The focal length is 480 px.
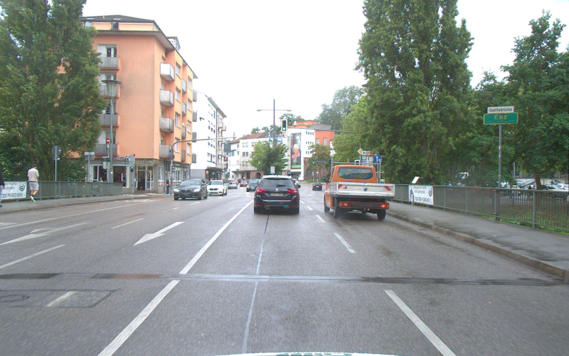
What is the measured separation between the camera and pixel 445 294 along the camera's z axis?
6.27 m

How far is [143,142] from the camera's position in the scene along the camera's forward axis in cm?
5056

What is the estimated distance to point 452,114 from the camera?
4133 centimetres

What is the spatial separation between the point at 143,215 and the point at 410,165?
87.0 ft

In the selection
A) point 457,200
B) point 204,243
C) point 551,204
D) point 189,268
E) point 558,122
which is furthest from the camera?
point 558,122

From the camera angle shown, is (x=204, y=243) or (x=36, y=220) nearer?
(x=204, y=243)

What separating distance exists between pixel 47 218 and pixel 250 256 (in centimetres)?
991

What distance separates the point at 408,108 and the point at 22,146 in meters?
29.6

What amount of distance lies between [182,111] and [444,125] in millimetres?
34661

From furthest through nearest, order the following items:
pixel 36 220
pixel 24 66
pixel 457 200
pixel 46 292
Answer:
1. pixel 24 66
2. pixel 457 200
3. pixel 36 220
4. pixel 46 292

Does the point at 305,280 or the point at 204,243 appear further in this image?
the point at 204,243

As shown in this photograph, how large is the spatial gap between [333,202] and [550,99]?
28485 mm

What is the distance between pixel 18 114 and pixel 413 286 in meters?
38.4

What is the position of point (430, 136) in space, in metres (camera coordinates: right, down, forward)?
(12.00, -3.10, 40.52)

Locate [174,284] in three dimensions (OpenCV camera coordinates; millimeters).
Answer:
(-1538, 1401, 6421)

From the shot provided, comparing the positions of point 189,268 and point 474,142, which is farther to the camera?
point 474,142

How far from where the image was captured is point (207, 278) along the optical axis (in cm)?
709

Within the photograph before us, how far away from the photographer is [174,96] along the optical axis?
55.9 metres

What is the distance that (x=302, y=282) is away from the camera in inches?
267

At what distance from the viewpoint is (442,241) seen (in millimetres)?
10901

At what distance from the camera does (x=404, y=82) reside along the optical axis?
3648 centimetres

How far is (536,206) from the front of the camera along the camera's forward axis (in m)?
13.0

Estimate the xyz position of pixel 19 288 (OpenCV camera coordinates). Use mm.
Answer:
(-3565, 1423, 6316)
